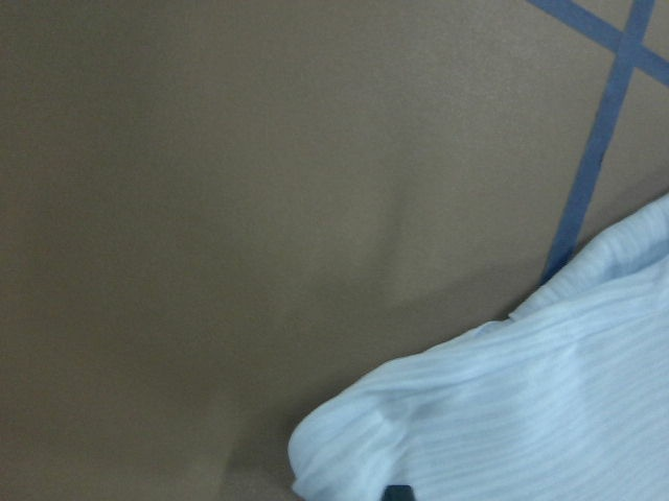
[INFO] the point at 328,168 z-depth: 0.161 metres.
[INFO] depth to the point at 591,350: 0.178 metres.
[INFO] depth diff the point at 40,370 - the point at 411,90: -0.026 metres.
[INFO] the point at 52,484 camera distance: 0.140 metres.
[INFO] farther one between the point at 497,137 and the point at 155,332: The point at 497,137.
